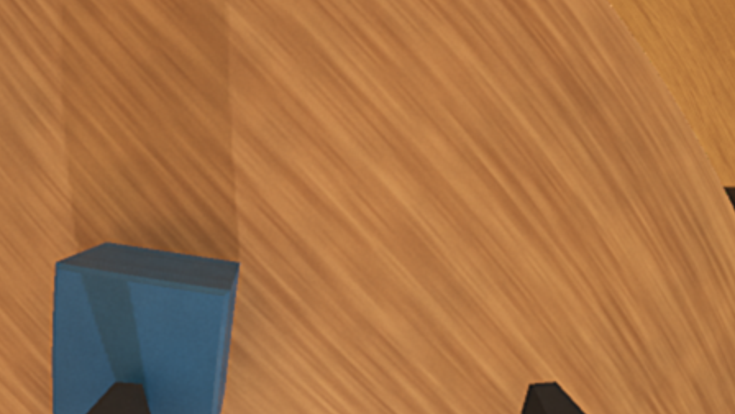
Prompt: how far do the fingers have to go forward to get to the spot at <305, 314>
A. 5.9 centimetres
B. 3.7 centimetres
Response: A

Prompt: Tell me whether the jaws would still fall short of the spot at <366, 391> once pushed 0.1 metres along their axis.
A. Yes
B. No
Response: B

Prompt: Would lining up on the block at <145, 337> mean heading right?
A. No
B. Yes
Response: A

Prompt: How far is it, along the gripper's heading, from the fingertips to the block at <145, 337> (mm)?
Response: 8 millimetres

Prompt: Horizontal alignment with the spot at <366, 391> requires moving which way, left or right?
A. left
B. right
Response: B

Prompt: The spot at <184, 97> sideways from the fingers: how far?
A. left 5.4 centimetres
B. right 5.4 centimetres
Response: A

